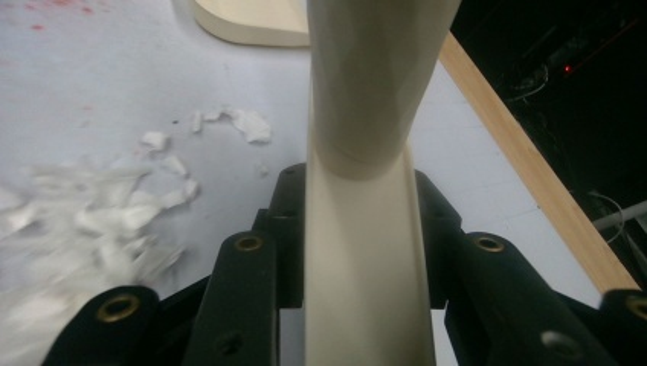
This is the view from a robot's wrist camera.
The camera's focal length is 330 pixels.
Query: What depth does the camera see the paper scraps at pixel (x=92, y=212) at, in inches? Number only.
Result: 5.9
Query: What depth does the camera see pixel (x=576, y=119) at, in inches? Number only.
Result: 56.8
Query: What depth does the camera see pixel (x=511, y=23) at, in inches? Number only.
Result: 48.4
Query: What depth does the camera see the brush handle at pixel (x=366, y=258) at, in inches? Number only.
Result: 3.0
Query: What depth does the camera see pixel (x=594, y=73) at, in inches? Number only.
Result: 54.8
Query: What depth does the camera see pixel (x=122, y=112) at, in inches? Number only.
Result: 7.3
